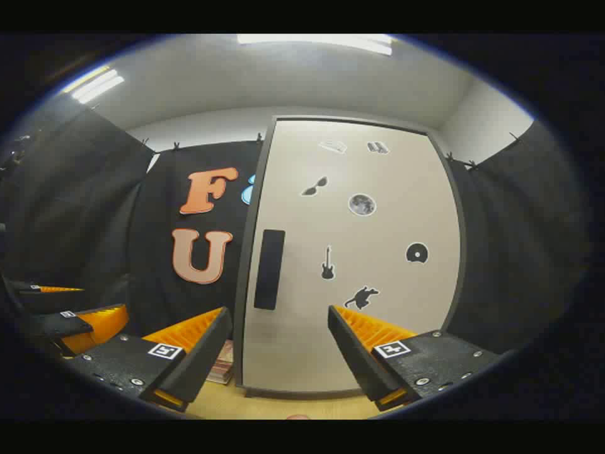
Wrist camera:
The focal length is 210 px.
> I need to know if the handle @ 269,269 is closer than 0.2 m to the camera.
no
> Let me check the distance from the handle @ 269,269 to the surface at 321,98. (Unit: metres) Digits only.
2.333
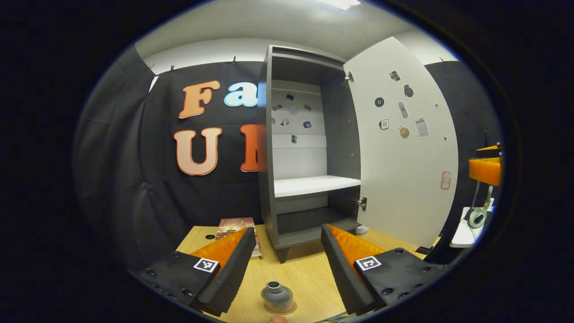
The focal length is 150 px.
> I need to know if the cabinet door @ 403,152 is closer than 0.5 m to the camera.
yes
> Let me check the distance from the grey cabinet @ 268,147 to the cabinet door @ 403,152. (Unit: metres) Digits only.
0.402
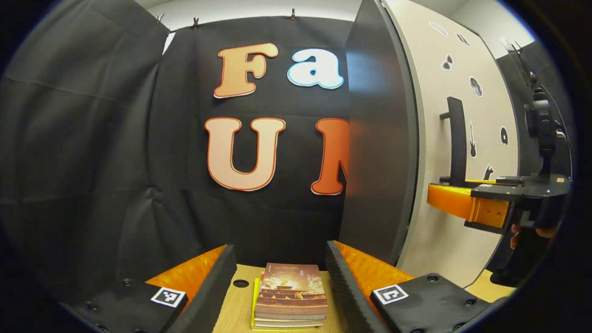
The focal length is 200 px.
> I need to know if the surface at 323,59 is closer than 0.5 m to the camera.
no
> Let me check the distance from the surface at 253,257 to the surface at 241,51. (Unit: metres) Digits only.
1.041
